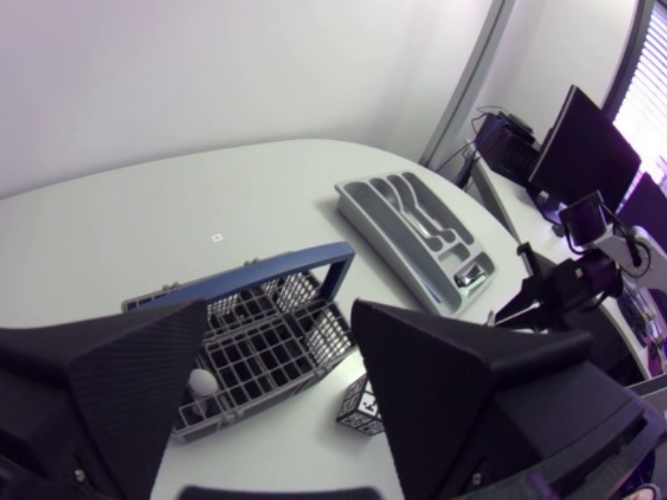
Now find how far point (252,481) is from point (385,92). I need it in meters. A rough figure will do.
Approximately 1.08 metres.
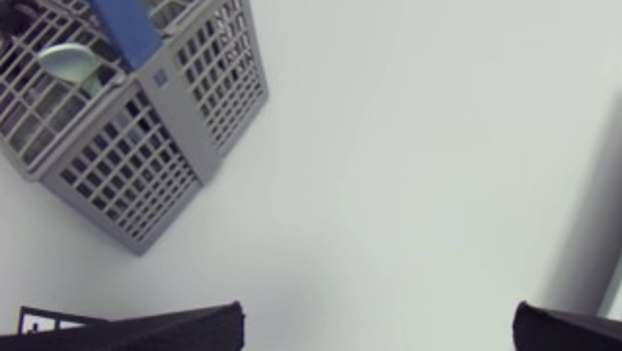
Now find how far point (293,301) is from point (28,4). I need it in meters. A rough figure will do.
Approximately 0.25 metres.
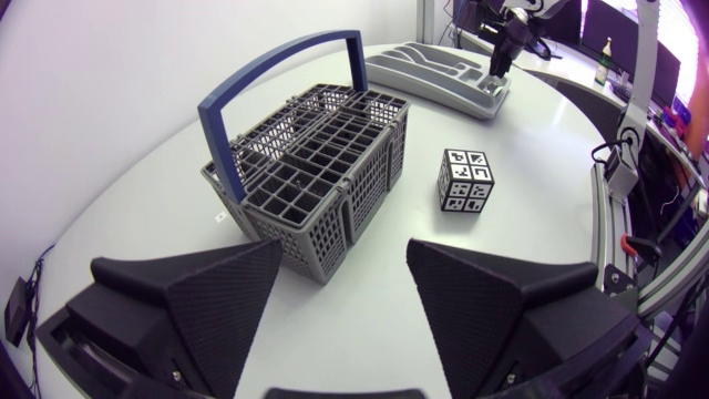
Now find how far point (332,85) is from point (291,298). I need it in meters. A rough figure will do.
Approximately 0.29 metres.
